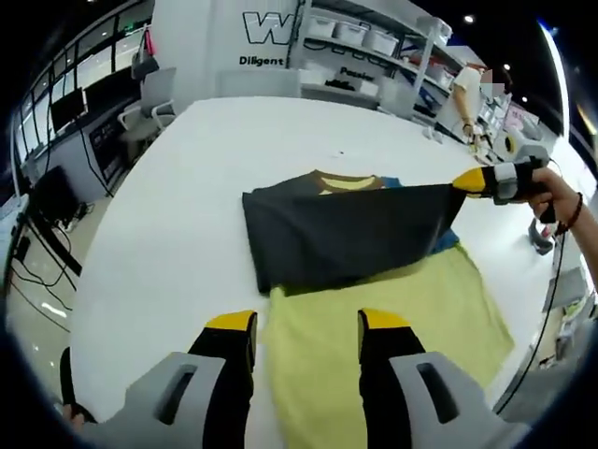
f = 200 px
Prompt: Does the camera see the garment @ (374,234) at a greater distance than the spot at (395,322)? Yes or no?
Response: Yes.

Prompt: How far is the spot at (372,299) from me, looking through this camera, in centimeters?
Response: 19.9 cm.

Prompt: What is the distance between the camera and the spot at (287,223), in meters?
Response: 0.249 m.

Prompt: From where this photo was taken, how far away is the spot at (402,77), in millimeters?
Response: 2093 mm.

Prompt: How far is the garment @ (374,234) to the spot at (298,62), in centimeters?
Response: 197.6 cm.

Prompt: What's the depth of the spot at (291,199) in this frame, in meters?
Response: 0.282 m.

